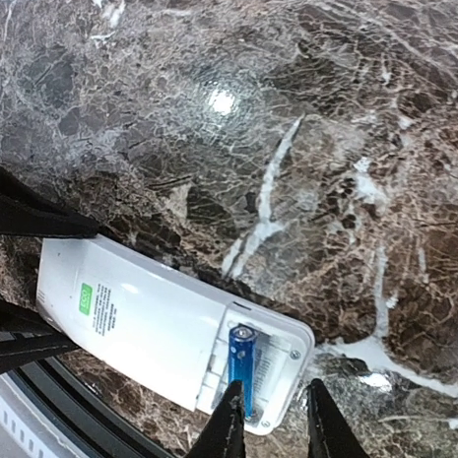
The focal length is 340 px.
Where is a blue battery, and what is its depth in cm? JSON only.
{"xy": [242, 337], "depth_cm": 11.8}
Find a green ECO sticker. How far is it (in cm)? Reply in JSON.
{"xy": [88, 291], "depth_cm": 13.4}
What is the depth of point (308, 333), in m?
0.128
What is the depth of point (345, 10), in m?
0.126
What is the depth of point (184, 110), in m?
0.142
